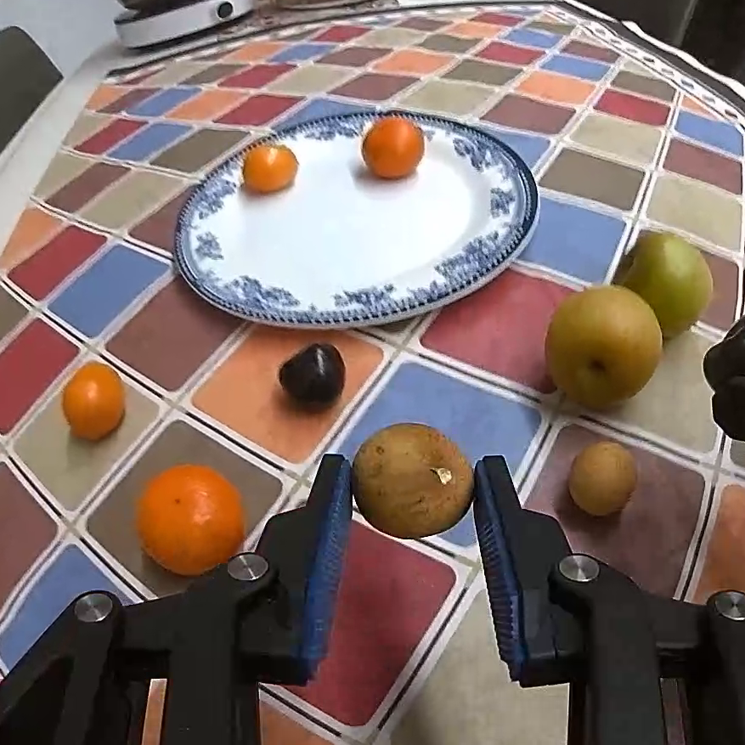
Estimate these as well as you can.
[request] quick one: does the little orange at x=93, y=401 move right or left to get to the small brown fruit at x=601, y=477?
a) right b) left
[reply] a
[request] Would carrying the round brown fruit at x=412, y=480 to the blue-rimmed plate at x=487, y=263 move it farther from the camera or closer to the camera?
a) closer b) farther
[reply] b
[request] Would a 1.1cm gap between the fingers be wide enough for the round brown fruit at x=412, y=480?
a) No b) Yes
[reply] a
